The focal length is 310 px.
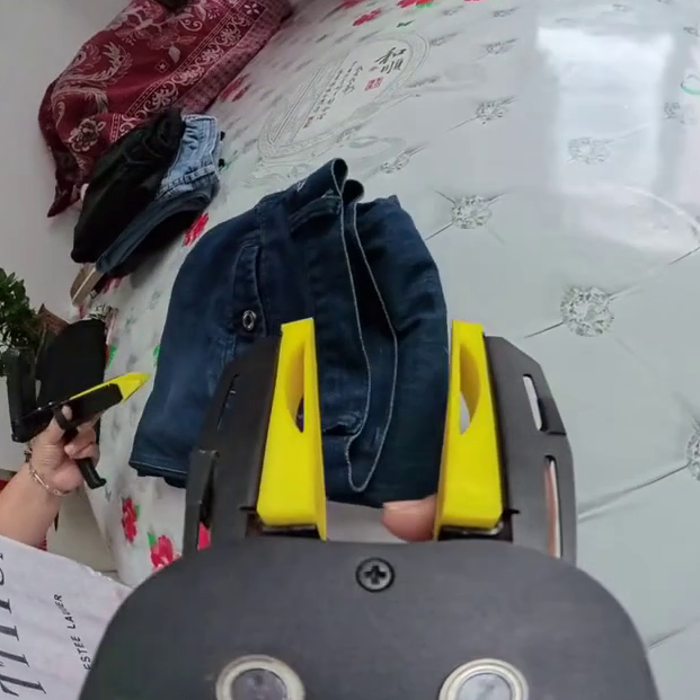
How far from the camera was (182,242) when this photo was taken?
1.860ft

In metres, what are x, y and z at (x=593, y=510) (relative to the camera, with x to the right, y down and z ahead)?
(0.139, 0.096, 0.136)

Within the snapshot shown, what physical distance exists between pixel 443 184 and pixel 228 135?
26.81 inches

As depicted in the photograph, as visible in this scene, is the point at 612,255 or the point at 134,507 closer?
the point at 612,255

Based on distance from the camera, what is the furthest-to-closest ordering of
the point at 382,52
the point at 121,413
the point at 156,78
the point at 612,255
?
the point at 156,78 > the point at 121,413 > the point at 382,52 > the point at 612,255

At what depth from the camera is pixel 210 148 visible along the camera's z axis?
1.712 ft

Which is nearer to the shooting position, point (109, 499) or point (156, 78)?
point (109, 499)

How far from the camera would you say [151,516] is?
0.391 meters

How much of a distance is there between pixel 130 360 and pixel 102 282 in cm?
65.2

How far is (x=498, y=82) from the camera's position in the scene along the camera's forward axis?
0.809 feet

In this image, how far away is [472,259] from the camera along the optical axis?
0.723 ft

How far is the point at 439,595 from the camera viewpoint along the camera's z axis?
0.043 metres

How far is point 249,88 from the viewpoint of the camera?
2.376 feet

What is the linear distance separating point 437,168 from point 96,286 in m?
1.274

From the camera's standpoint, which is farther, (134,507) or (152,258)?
(152,258)

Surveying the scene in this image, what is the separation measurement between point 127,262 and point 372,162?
0.656 meters

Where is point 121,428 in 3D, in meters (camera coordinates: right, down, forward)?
(-0.454, 0.162, 0.524)

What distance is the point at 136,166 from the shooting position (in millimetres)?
447

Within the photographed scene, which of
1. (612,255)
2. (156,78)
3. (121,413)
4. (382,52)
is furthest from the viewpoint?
(156,78)

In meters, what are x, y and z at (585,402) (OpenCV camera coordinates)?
(0.140, 0.034, 0.156)

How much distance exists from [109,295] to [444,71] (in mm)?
1063

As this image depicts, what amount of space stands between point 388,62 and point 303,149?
21.0 centimetres

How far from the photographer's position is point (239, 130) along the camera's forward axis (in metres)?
0.617
